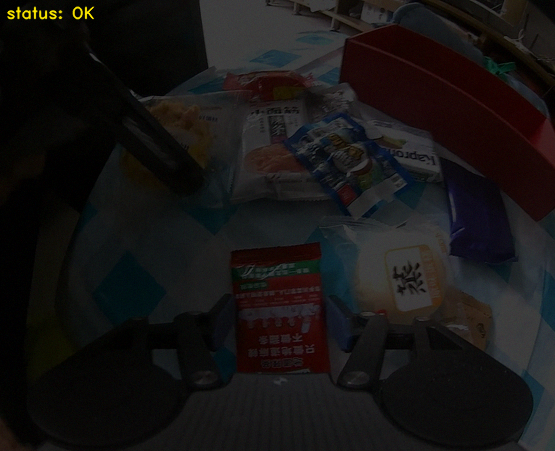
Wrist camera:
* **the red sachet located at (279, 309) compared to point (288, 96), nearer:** red sachet located at (279, 309)
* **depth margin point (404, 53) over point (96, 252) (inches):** 4.4
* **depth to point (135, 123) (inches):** 4.9
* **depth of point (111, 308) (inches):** 6.1
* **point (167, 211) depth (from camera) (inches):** 7.4
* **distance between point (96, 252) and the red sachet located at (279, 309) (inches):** 6.1
